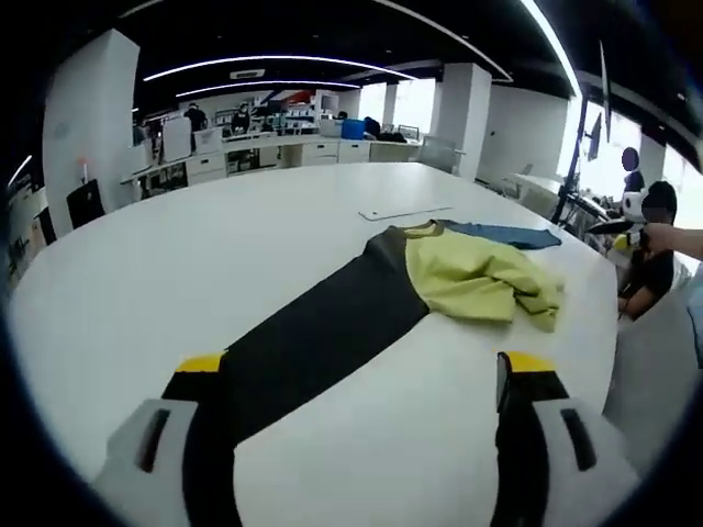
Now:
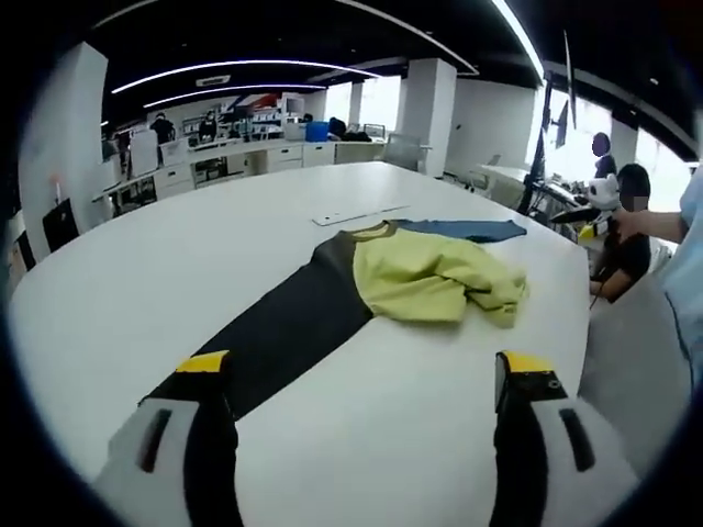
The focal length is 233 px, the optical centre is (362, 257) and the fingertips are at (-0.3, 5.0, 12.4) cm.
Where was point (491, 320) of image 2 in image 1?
[535, 323]
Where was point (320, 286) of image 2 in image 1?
[375, 278]
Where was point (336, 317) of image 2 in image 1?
[394, 310]
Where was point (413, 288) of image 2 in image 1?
[465, 287]
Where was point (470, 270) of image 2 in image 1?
[519, 273]
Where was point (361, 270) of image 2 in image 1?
[415, 266]
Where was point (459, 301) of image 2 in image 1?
[510, 303]
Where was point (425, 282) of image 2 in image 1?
[477, 282]
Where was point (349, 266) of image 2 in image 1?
[402, 261]
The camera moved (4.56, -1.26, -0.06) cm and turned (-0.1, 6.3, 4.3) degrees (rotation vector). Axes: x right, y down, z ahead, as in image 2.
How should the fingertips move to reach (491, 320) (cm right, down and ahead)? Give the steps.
In image 1: (535, 323)
Lens distortion: too large to triangulate
Depth by eye ~ 29.9 cm
Right of the camera ~ 19.2 cm
Down from the camera ~ 9.3 cm
From the fingertips = (right, down, depth) - fingertips = (19.2, 9.3, 29.9) - (-0.3, 5.0, 12.4) = (19.5, 4.3, 17.5) cm
Between the fingers? no
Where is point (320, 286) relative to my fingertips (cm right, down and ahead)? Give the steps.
In image 1: (375, 278)
Lens distortion: small
Without the rotation = (375, 278) rotated by (0.1, -6.3, -4.3) degrees = (351, 278)
Disparity in x = 351 - 320 = 31 px
Pixels from centre = 351 - 362 = -11 px
Depth = (focal length * move right - pixels from centre * move ahead) / disparity = (233 * 4.56 - (-11) * (-0.06)) / 31 = (1062.48 - 0.66) / 31 = 1061.82 / 31 = 34.3 cm
Right of the camera ~ -6.4 cm
Down from the camera ~ 4.2 cm
From the fingertips = (right, down, depth) - fingertips = (-6.4, 4.2, 34.3) - (-0.3, 5.0, 12.4) = (-6.1, -0.8, 21.9) cm
Between the fingers? no
